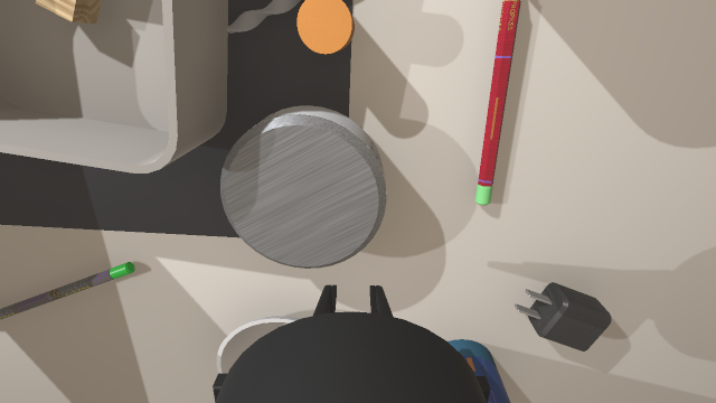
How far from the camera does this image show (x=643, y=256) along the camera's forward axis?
229 millimetres

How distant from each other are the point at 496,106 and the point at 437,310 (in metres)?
0.141

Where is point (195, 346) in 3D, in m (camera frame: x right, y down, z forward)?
(-0.122, 0.108, 0.270)

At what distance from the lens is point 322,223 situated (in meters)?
0.186

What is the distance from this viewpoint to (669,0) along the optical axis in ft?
0.566

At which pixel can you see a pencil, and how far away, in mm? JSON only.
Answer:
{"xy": [497, 99], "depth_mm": 185}

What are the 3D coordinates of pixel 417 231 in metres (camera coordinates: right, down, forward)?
(0.037, 0.019, 0.226)

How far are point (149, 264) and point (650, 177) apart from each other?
1.034 ft

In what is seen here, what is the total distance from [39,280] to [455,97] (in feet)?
0.979

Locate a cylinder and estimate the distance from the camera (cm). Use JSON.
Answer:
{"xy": [326, 25], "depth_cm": 15.1}

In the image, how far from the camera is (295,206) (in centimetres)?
18.2

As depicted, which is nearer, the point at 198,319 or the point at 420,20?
the point at 420,20

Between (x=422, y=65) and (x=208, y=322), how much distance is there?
0.224 m

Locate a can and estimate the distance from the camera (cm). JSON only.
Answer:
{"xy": [304, 187], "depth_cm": 17.8}

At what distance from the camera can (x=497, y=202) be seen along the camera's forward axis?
21.7cm

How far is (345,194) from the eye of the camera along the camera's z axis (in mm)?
179

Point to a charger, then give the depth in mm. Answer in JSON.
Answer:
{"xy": [566, 316], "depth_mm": 219}

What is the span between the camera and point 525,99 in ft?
0.631

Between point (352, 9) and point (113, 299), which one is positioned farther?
point (113, 299)

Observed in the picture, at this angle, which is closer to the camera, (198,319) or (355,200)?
(355,200)

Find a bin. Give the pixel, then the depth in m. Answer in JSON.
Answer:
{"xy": [113, 82], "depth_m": 0.191}

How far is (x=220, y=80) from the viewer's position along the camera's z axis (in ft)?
0.601
